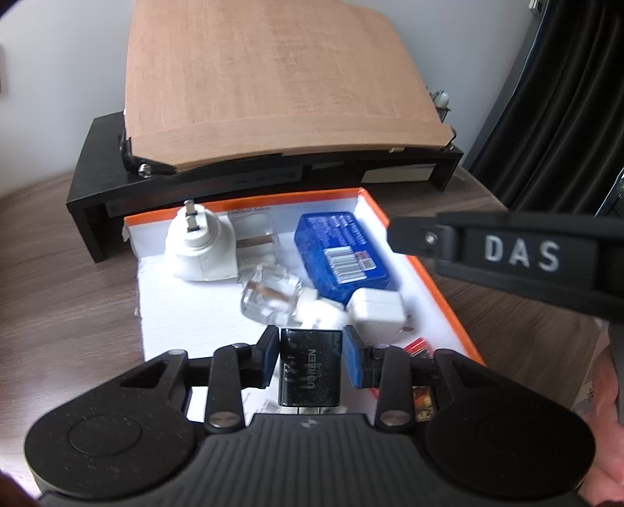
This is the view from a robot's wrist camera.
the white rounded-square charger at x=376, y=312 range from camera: 200 millimeters.
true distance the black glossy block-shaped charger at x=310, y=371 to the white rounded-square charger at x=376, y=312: 82 millimeters.
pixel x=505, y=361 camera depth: 241 millimeters.
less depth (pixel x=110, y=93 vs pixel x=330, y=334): Pixel x=330, y=334.
